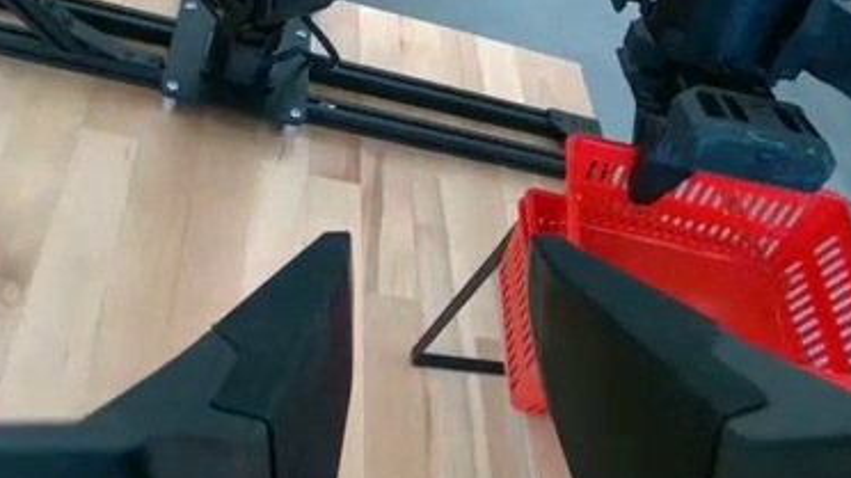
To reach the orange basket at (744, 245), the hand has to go right.
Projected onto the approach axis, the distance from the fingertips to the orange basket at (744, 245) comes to 30cm.
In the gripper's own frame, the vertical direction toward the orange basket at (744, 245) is down.
